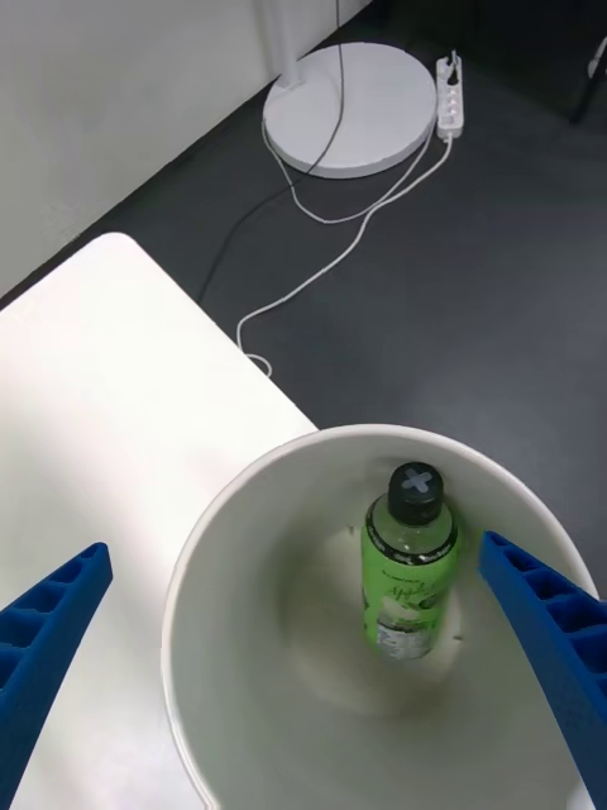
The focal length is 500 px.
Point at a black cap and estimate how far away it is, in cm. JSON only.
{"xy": [414, 494], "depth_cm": 26.6}
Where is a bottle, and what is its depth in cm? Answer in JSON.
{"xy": [410, 547], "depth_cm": 28.8}
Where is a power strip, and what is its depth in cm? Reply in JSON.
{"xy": [449, 89], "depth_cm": 161.3}
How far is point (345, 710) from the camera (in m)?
0.409
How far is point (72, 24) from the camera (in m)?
1.242
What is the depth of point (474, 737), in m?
0.302
